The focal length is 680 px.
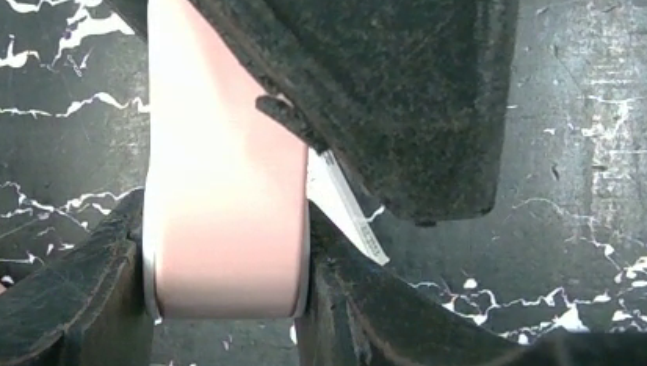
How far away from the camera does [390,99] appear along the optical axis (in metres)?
0.072

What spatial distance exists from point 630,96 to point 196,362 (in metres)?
0.203

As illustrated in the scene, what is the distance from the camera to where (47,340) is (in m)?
0.070

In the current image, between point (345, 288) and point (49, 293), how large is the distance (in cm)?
4.0

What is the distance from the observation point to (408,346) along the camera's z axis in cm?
7.2

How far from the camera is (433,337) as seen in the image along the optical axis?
0.077 metres

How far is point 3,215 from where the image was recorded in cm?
30.3

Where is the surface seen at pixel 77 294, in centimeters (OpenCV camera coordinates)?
(-3.3, 1.5, 8.8)

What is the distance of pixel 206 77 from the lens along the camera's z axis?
4.28 inches

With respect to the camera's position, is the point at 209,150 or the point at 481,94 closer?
the point at 481,94

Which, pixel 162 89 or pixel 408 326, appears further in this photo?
pixel 162 89

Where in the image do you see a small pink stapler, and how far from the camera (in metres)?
[224, 199], 0.112 metres

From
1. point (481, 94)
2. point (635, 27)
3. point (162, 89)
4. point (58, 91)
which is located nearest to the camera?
point (481, 94)

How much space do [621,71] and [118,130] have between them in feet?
0.678

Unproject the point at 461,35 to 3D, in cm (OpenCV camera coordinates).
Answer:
(1.4, -1.6, 7.3)

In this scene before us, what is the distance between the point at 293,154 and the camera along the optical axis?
0.114 m

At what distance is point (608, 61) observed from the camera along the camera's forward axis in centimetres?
27.0
